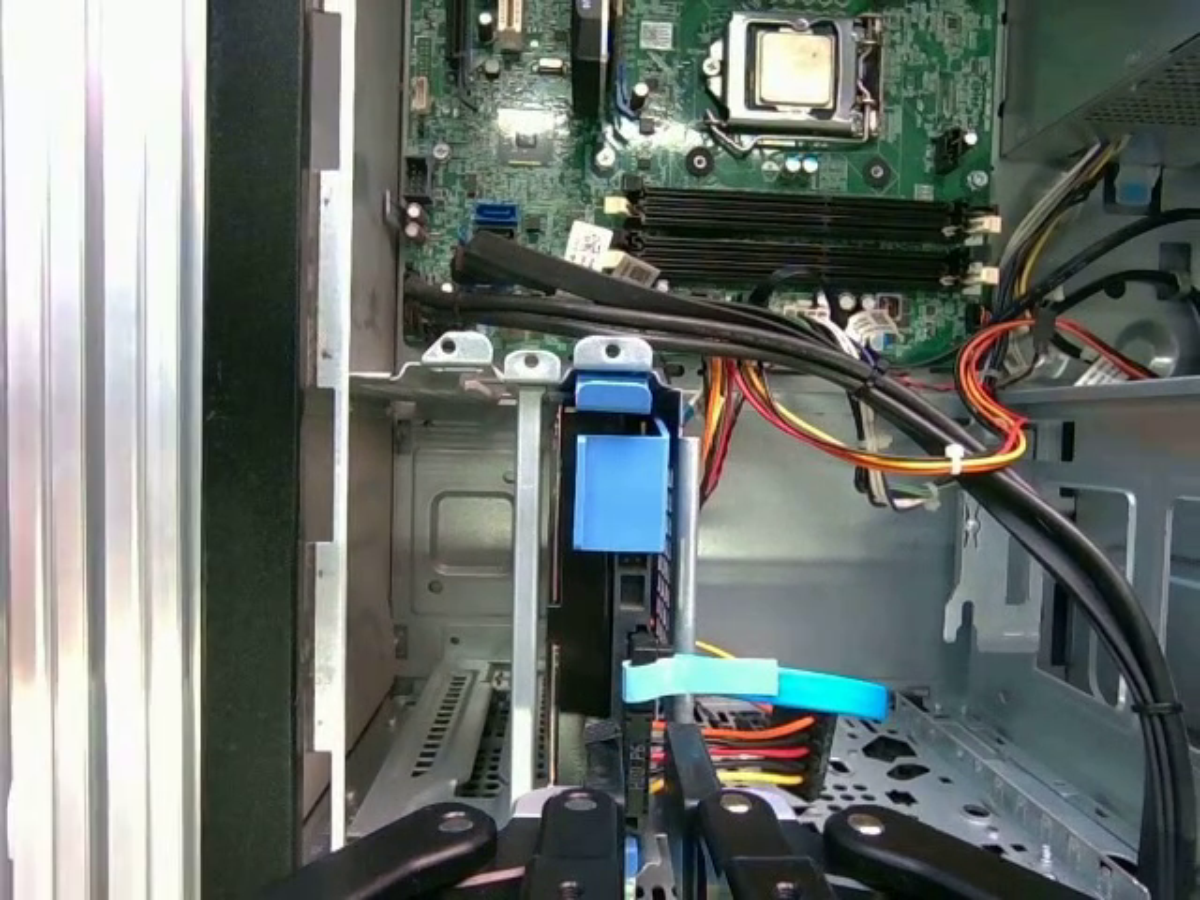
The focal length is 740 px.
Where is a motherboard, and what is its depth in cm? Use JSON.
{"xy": [705, 149], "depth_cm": 30.3}
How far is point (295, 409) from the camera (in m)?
0.14
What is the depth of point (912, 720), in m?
0.31
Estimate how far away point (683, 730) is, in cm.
14.7
